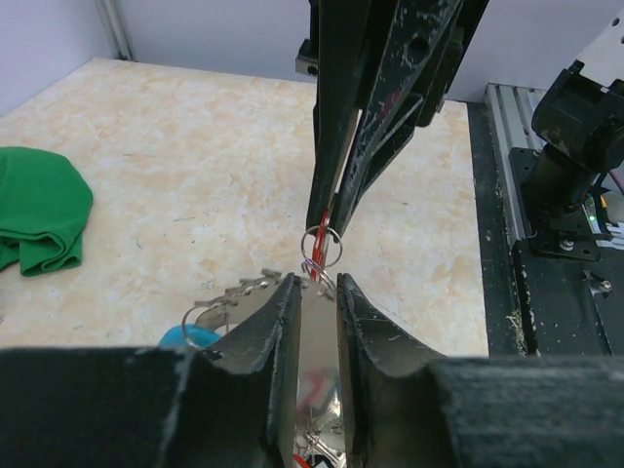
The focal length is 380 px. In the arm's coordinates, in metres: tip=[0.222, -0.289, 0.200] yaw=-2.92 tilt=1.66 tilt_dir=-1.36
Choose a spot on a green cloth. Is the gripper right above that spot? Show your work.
Green cloth: at (46, 199)
Spot straight below the gripper: (328, 439)
Offset right in the image ≈ -0.306 m
Offset up in the image ≈ 0.228 m
Image right, in the arm's axes = (cos(yaw), sin(yaw)) = (cos(-2.92), sin(-2.92)) = (-0.976, -0.220)
Image up, in the arm's axes = (-sin(yaw), cos(yaw)) = (0.220, -0.976)
Move = offset right × image right + offset up × image up = -0.306 × (-0.976, -0.220) + 0.228 × (0.220, -0.976) = (0.349, -0.155) m
New position = tip + move = (0.222, -0.289) + (0.349, -0.155) = (0.571, -0.444) m
Distance to move = √(0.349² + (-0.155)²) = 0.382 m
Lined up (within 0.02 m)? 0.382 ≥ 0.02, so no
